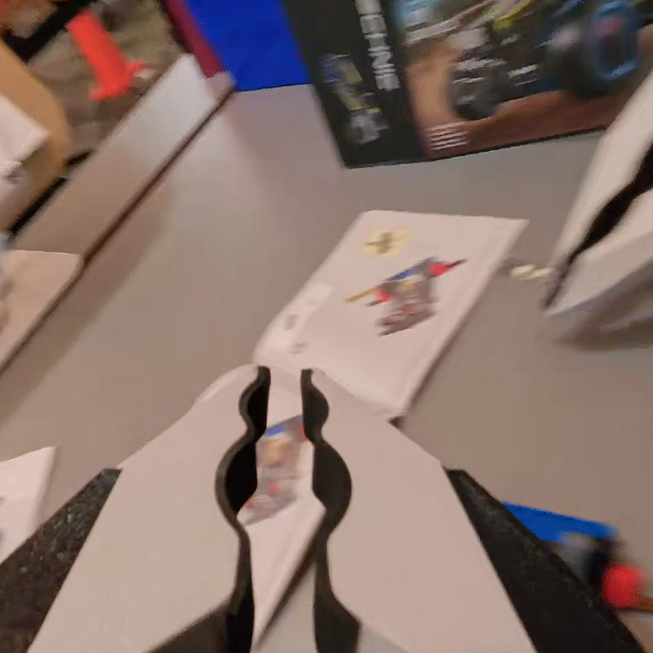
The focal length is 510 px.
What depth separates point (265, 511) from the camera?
221mm

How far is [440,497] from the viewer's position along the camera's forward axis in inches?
3.45

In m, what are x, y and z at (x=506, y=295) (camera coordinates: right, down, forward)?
(0.091, -0.011, 0.278)

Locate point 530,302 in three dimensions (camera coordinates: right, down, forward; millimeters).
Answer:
(100, -8, 269)

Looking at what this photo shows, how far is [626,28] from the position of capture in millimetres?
295

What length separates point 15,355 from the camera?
421 mm

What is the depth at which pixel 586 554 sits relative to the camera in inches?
6.47

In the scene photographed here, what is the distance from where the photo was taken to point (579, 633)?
0.209 feet

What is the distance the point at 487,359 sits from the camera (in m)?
0.255

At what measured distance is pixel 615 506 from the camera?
0.623ft

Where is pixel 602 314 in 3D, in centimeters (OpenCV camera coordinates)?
(12.5, -0.1, 25.0)

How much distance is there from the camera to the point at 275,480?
22.8cm
